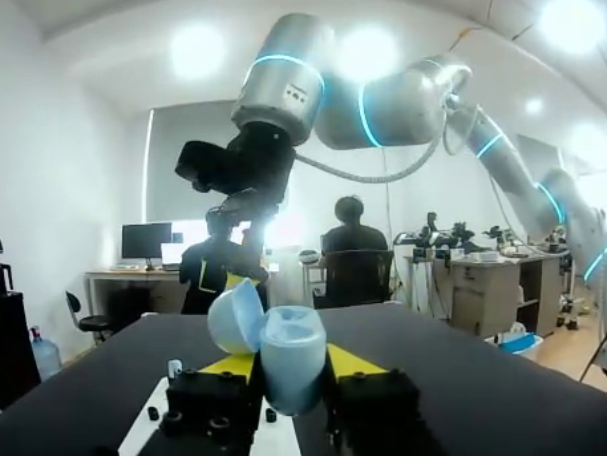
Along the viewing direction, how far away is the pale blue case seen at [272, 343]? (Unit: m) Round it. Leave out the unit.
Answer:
0.1
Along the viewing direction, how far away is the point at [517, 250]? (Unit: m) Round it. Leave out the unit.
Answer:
1.7
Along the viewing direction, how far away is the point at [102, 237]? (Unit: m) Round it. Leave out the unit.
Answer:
2.1
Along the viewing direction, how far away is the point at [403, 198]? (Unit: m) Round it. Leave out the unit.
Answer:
2.9
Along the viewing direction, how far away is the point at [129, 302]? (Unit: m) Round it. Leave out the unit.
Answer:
2.2
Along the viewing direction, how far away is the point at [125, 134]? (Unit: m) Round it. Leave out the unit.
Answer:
2.5
